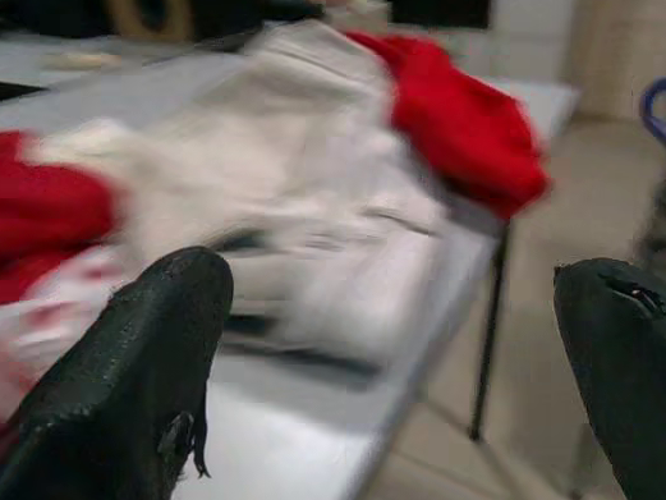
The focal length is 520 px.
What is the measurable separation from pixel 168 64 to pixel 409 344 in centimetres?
78.3

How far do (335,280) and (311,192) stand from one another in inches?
5.58

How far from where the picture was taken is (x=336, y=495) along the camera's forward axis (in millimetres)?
204

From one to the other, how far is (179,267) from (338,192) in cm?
31.0

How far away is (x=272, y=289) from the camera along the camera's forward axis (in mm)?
262

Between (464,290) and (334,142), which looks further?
(334,142)

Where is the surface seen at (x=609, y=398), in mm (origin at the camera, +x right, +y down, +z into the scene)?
(43, 23, 81)

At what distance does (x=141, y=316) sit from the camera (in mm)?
70

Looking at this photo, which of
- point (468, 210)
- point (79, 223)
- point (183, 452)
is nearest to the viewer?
point (183, 452)

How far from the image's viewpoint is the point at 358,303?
0.25 meters

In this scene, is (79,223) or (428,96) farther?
(428,96)

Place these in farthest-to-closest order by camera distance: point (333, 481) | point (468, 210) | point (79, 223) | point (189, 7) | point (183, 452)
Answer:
point (189, 7), point (468, 210), point (79, 223), point (333, 481), point (183, 452)

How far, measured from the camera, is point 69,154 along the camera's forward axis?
1.469 feet

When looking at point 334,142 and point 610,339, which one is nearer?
point 610,339

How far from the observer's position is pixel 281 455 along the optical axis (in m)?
0.22

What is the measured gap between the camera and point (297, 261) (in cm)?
27.3

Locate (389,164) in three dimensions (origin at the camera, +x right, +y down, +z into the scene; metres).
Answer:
(0.045, -0.069, 0.415)

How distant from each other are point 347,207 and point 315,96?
0.485 ft

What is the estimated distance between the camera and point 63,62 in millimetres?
881

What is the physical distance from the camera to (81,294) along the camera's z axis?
0.27 metres

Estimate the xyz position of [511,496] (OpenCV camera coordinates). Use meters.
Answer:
(0.332, 0.458, 0.959)

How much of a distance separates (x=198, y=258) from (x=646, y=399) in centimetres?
7.1

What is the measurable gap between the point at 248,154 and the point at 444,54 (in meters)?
0.22
